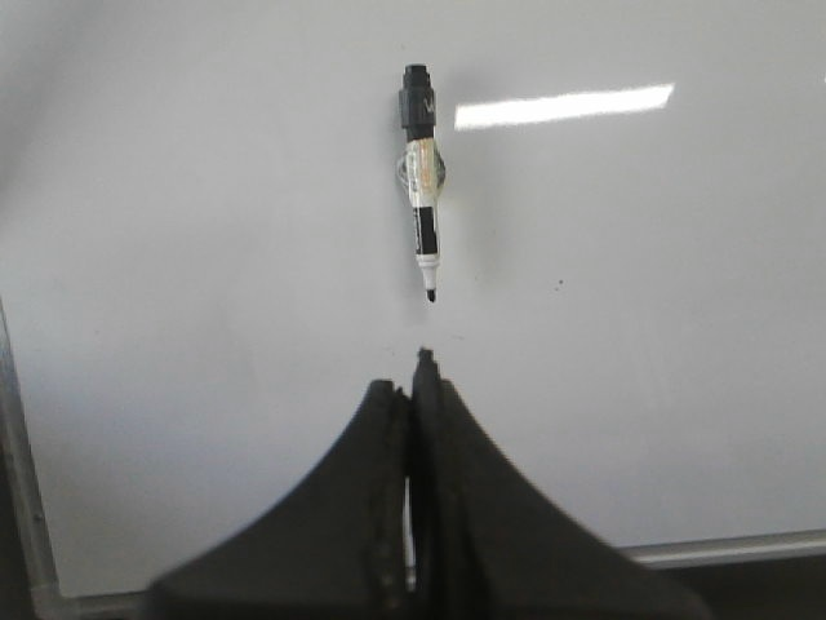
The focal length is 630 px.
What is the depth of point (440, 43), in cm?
38.5
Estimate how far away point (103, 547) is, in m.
0.437
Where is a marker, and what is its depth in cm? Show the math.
Location: (420, 167)
Opposite edges: (422, 65), (422, 269)
Size in the image = 269 - 65 = 204 px
True size ≈ 11.8 cm
Depth = focal length × true size / size in the image = 630 × 11.8 / 204 = 36.4 cm
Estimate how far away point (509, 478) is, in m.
0.082
